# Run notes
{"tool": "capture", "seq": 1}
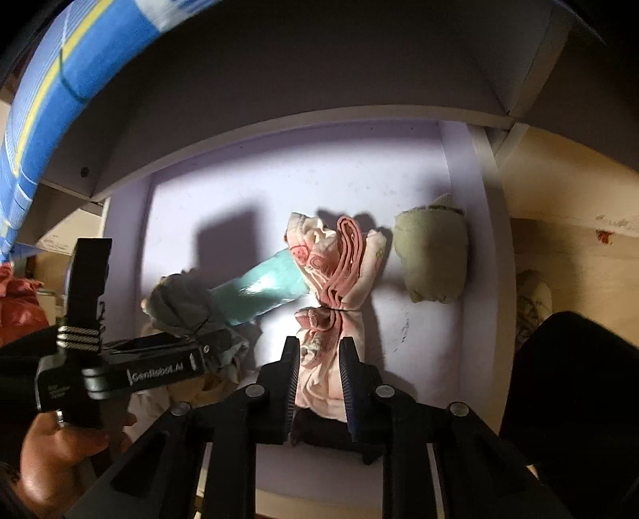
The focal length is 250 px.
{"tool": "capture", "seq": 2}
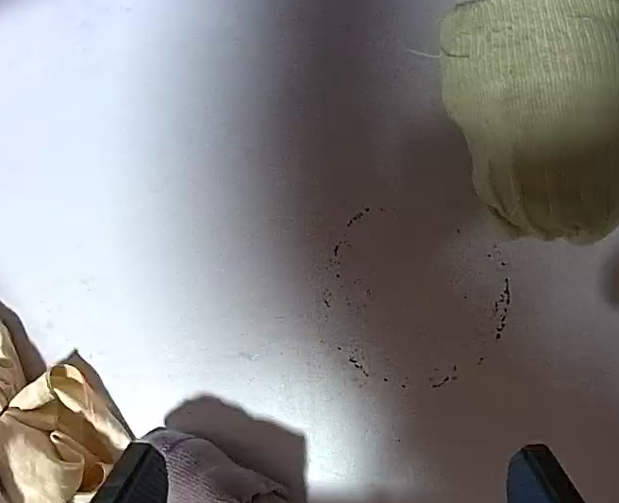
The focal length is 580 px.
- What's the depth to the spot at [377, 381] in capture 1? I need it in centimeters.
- Close to 8.9 centimetres.
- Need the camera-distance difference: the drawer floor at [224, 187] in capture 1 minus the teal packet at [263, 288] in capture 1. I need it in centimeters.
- by 5.3 centimetres
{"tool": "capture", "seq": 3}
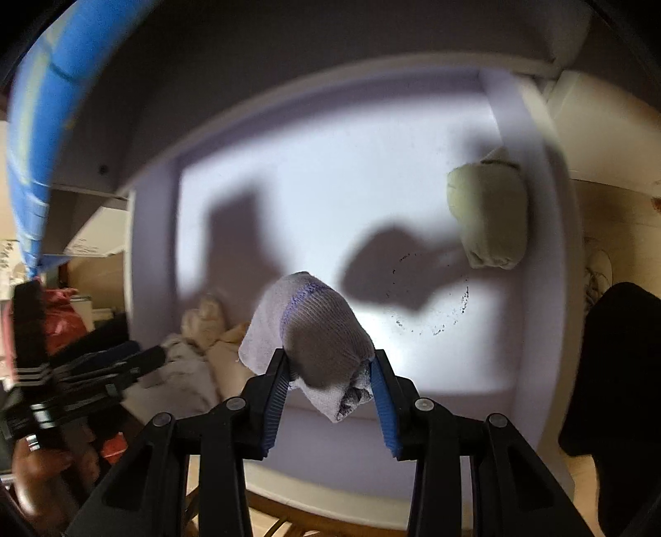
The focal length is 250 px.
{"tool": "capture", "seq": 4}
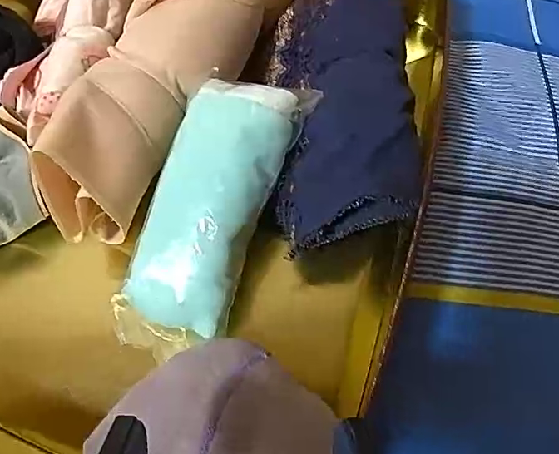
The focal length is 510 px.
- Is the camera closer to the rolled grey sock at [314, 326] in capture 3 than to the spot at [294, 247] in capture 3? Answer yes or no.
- yes
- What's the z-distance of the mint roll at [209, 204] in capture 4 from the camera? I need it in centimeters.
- The camera is 17.9 centimetres from the mint roll at [209, 204] in capture 4.
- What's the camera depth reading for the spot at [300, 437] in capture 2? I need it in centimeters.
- Its depth is about 23.5 centimetres.
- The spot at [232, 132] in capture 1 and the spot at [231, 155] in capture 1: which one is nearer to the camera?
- It's the spot at [232, 132] in capture 1.
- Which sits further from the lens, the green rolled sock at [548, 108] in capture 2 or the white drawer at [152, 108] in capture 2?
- The white drawer, by depth.
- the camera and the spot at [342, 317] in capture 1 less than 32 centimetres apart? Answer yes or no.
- yes
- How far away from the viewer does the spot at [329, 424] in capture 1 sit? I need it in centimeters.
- Looks like 19.8 centimetres.
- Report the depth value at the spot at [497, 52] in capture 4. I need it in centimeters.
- Its depth is about 25.1 centimetres.
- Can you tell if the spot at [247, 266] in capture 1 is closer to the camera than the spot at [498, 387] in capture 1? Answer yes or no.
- no
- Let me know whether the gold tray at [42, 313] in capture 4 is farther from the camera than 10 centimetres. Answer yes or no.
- yes
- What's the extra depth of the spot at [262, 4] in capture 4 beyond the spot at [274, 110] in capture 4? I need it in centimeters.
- The spot at [262, 4] in capture 4 sits 4.3 centimetres further back.
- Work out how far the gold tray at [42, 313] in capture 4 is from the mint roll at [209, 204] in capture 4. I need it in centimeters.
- Just about 10.3 centimetres.
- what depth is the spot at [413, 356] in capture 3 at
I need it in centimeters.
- It's 20.5 centimetres away.
